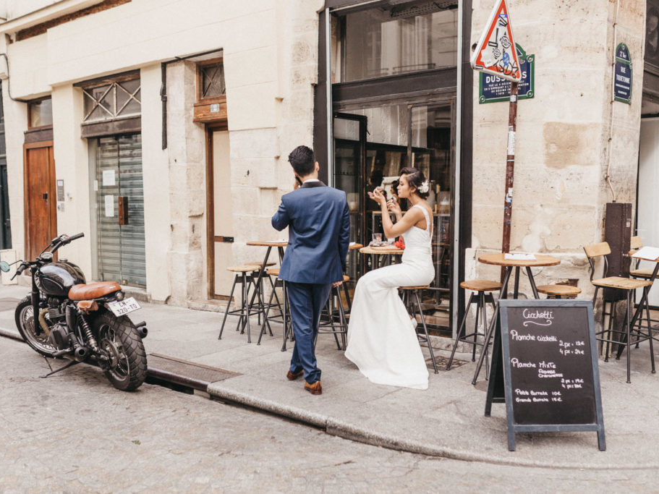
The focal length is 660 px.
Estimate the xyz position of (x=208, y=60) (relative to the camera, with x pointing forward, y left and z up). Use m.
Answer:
(9.39, 1.72, 2.66)

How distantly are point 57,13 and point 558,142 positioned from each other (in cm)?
890

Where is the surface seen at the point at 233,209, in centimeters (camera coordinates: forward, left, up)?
(890, 130, 51)

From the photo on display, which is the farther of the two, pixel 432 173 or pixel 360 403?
pixel 432 173

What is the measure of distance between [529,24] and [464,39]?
2.25 ft

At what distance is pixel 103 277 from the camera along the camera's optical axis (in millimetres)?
11381

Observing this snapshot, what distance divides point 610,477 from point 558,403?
0.55 metres

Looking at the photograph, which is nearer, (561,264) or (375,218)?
(561,264)

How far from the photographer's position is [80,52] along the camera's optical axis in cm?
1082

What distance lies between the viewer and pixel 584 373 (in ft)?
14.1

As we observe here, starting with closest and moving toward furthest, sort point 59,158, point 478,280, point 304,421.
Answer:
point 304,421
point 478,280
point 59,158

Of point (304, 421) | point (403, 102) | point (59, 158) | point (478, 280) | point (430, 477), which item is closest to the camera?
point (430, 477)

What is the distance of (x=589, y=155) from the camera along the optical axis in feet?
20.1

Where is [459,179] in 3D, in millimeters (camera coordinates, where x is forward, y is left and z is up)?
(6778, -1337, 691)

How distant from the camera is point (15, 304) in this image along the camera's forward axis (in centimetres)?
1013

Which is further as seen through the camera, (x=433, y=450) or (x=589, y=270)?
(x=589, y=270)

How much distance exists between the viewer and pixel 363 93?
7699 millimetres

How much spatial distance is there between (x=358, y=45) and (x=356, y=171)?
1.49 m

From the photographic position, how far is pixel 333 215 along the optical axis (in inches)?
209

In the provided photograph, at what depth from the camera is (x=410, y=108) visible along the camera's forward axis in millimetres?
7278

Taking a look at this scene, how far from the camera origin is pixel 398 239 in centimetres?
664

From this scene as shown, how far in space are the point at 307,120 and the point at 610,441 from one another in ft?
16.8

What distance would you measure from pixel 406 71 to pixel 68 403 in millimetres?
4872
